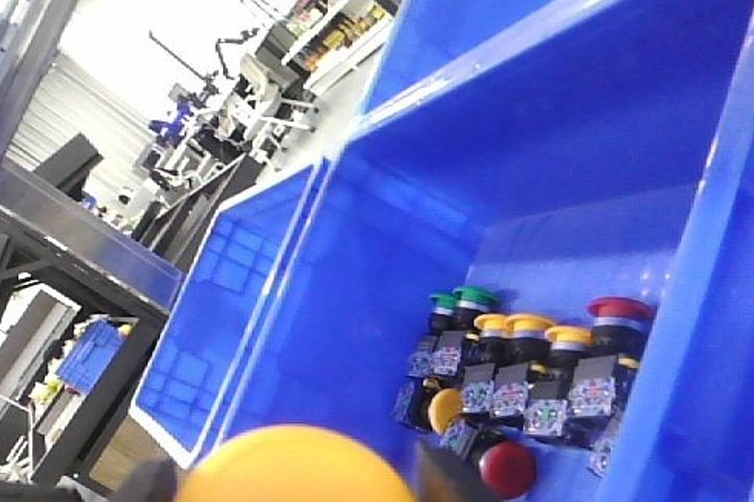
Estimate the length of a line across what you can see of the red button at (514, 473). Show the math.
Physical span ≈ 3.6 cm
Endpoints: (490, 448), (529, 488)
Apparent span = √((529 - 490)² + (488 - 448)²) = 56 px
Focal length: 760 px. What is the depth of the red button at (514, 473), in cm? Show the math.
Distance from the camera = focal length × physical span / apparent span = 760 × 3.6 / 56 = 48.9 cm
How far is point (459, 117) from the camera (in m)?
0.53
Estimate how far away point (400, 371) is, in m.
0.66
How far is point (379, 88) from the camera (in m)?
0.67
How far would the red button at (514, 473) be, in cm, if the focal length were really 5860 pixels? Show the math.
Distance from the camera = focal length × physical span / apparent span = 5860 × 3.6 / 56 = 376.7 cm
